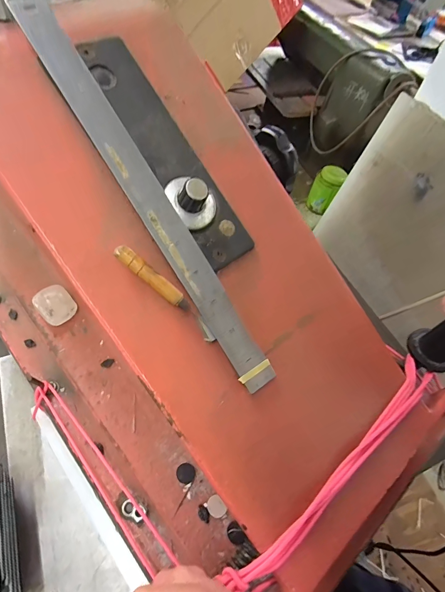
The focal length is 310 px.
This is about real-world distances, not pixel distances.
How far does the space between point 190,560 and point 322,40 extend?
135.6cm

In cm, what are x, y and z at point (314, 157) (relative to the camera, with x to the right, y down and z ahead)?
(32.2, -48.0, 119.5)

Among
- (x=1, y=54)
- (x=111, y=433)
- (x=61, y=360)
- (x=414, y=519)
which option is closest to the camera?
(x=1, y=54)

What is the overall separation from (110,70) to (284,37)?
1357 millimetres

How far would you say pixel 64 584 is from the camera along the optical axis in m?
0.274

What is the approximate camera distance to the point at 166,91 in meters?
0.280

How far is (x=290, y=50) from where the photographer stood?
1.305m

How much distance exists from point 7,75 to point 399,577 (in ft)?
5.324

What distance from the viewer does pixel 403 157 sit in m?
0.667

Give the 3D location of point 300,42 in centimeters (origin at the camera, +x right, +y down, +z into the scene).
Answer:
(26.8, -88.3, 123.1)

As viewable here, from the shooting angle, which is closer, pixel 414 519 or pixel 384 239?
pixel 384 239

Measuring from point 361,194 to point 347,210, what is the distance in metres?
0.045

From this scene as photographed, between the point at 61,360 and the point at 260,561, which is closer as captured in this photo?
the point at 260,561

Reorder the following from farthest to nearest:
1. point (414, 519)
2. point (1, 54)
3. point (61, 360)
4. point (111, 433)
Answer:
point (414, 519) → point (61, 360) → point (111, 433) → point (1, 54)

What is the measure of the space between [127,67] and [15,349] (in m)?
0.304

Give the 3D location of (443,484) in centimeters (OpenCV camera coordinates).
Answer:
(99.8, 86.6, 139.1)

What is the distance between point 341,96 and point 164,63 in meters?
0.988

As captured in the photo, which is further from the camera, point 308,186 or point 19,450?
point 308,186

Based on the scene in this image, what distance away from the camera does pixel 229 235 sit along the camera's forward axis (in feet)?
0.855

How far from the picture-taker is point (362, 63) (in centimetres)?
100.2

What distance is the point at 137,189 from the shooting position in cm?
23.4

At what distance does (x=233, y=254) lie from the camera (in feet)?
0.848

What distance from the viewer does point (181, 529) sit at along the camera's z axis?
0.810ft
